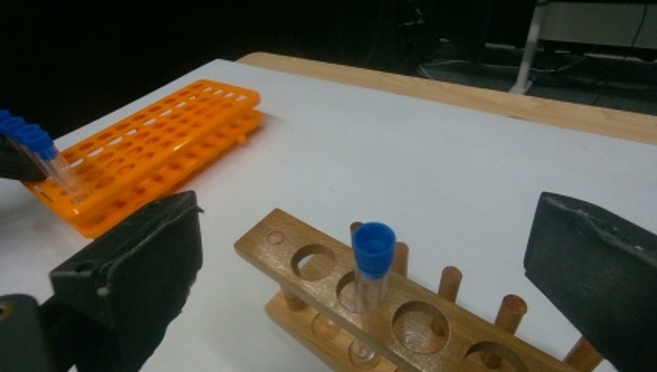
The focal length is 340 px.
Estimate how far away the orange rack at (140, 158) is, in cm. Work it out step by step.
Physical span ≈ 24.0 cm
Edge pixels: (52, 210), (251, 90)
Apparent span = √((251 − 52)² + (210 − 90)²) = 232 px
Depth = focal length × physical span / apparent span = 340 × 24.0 / 232 = 35.2 cm
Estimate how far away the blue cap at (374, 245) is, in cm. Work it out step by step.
Physical span ≈ 2.2 cm
Edge pixels: (374, 222), (374, 278)
Apparent span = 278 − 222 = 56 px
Depth = focal length × physical span / apparent span = 340 × 2.2 / 56 = 13.4 cm
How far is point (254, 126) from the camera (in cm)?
42.7
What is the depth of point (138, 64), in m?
1.105
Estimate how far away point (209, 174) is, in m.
0.385
